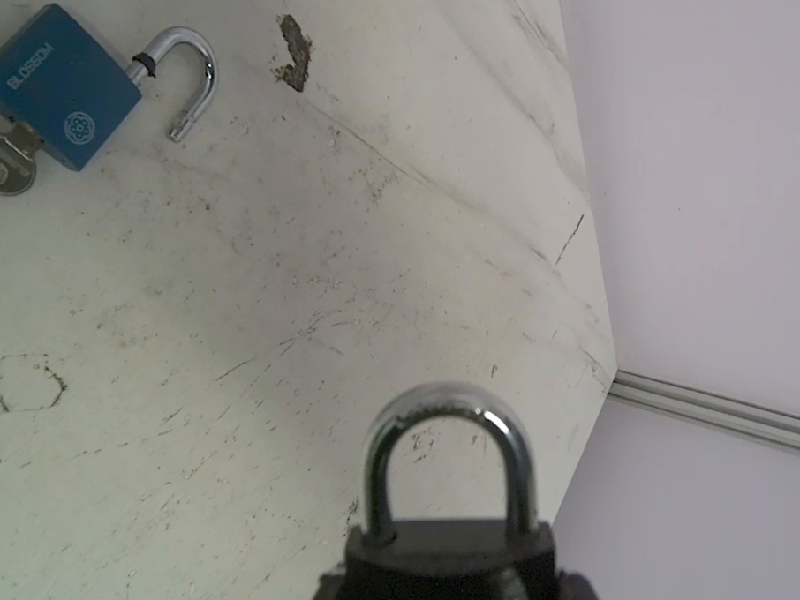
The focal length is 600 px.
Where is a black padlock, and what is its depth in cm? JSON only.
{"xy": [446, 582], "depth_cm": 8.3}
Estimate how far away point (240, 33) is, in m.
0.258
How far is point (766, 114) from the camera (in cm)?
50.2
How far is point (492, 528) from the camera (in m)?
0.089
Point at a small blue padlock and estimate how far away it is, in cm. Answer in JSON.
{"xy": [51, 82], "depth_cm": 19.0}
